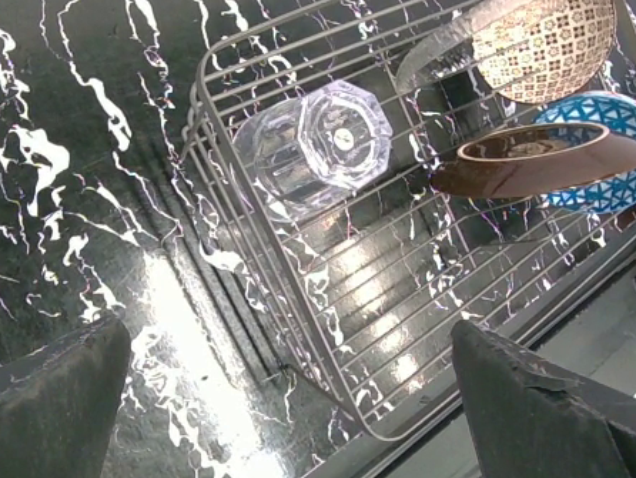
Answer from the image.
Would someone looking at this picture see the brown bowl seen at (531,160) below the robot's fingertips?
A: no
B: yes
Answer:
A: no
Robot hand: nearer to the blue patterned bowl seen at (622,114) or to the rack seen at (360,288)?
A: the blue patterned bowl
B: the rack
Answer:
B: the rack
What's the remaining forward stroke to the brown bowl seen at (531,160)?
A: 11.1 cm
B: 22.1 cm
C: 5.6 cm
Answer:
B: 22.1 cm
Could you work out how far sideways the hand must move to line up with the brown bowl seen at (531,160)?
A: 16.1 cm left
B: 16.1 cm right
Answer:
B: 16.1 cm right
